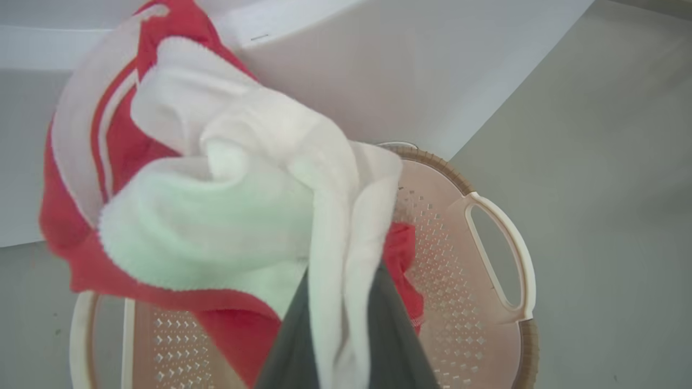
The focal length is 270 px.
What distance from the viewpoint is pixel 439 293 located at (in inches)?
11.80

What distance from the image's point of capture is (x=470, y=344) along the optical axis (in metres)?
0.237

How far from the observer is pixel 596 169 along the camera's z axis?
0.518 meters

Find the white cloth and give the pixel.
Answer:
(335,302)

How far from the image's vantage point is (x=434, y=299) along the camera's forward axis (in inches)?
11.93

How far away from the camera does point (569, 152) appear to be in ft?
1.728
